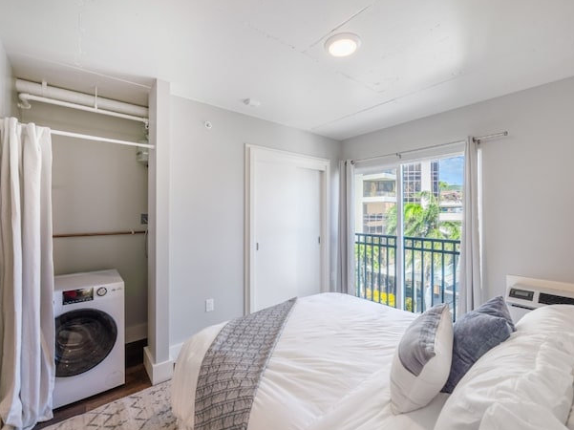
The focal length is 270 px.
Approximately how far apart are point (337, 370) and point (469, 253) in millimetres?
2069

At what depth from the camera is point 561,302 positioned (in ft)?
6.56

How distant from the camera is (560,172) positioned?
85.8 inches

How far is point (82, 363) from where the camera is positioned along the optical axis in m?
1.99

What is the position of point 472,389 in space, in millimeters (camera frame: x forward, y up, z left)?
(757, -496, -527)

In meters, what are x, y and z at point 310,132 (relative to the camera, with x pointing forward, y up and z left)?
(3.68, 1.12, -0.33)

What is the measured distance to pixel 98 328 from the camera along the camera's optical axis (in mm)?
2079

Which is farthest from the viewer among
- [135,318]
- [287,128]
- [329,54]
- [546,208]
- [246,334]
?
[287,128]

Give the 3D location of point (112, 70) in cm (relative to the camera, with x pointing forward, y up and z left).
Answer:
(211, 112, 135)

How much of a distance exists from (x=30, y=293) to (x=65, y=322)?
37 centimetres

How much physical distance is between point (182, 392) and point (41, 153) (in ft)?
5.92

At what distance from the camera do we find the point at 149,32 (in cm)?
170

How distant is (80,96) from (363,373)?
9.50ft

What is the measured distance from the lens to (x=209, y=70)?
212 cm

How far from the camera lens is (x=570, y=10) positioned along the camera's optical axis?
1.48 metres

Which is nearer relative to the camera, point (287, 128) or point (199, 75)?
point (199, 75)

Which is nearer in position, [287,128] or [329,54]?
[329,54]

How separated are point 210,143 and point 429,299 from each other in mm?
3169

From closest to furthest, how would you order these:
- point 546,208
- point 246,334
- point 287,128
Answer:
point 246,334
point 546,208
point 287,128

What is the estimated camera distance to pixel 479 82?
2.28 meters

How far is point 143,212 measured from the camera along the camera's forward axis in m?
2.98

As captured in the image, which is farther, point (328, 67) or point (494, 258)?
point (494, 258)

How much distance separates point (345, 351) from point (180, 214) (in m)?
1.87
